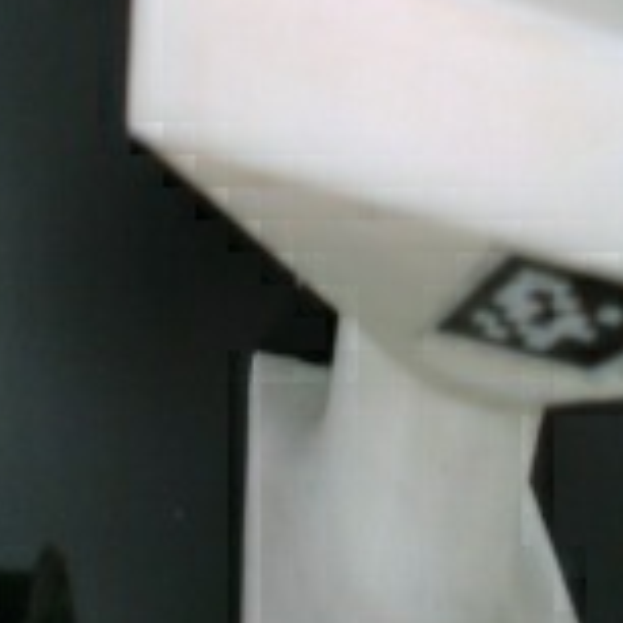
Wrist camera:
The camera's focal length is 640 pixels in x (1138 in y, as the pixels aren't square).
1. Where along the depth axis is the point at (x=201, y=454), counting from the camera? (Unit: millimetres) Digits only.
138
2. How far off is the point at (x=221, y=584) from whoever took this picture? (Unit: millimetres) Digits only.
142
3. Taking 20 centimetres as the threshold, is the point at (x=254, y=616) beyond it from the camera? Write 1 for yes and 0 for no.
0
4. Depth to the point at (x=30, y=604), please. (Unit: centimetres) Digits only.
7.5
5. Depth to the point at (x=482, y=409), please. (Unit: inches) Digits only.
3.6
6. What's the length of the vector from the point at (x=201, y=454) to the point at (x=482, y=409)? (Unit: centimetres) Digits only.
6.8
